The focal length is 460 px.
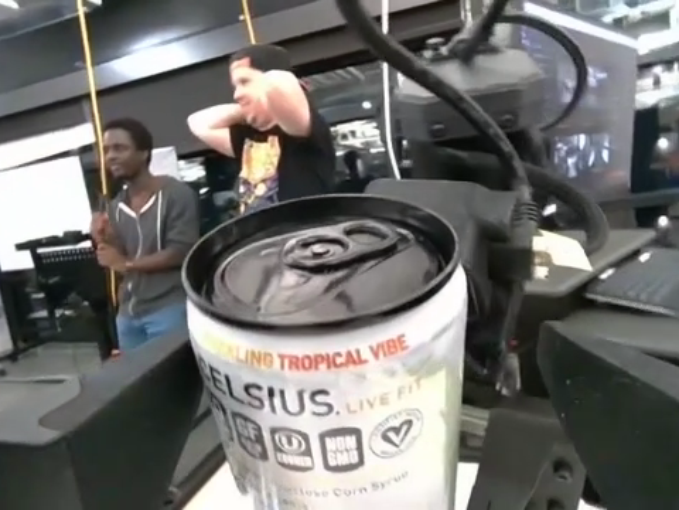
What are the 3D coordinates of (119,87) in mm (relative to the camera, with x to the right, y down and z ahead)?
(-1759, -1338, 3601)

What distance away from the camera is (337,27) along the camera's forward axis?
3.432 metres

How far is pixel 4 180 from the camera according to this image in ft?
12.092

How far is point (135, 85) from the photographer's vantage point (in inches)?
140.95

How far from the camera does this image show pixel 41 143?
380.7 centimetres

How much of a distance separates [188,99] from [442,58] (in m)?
3.698

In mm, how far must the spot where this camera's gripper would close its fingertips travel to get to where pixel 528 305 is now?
826

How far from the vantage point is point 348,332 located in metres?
0.072

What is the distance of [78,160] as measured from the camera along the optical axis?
3.542 m

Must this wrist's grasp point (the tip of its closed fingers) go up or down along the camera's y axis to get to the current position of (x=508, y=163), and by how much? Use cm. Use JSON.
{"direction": "up", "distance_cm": 5.5}

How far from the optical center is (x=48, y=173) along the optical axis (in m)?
3.604

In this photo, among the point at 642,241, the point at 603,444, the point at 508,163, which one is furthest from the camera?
the point at 642,241

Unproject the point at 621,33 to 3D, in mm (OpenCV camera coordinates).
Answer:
(632, -496, 1036)

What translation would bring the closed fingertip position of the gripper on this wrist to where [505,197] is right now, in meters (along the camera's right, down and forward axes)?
(0.047, -0.039, 0.042)

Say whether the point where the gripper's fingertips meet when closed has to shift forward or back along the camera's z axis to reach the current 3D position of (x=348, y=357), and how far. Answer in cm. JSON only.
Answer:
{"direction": "back", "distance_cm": 3.7}

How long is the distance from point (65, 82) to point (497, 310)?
175.20 inches

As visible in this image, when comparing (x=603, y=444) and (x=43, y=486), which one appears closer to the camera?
(x=43, y=486)

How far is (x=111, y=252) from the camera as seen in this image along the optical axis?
1.828 m

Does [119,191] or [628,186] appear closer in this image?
[628,186]

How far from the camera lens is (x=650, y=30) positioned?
3254 mm

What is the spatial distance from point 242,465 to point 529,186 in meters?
0.143

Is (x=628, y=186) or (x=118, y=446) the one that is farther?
(x=628, y=186)

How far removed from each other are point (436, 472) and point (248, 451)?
3.8cm

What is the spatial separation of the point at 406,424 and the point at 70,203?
4146 mm

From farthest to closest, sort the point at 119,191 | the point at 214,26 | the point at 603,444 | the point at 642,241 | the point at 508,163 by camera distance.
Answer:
the point at 214,26 > the point at 119,191 > the point at 642,241 > the point at 508,163 > the point at 603,444

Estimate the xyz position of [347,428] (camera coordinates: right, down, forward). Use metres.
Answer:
(0.001, 0.029, 0.076)

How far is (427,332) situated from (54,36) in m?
4.882
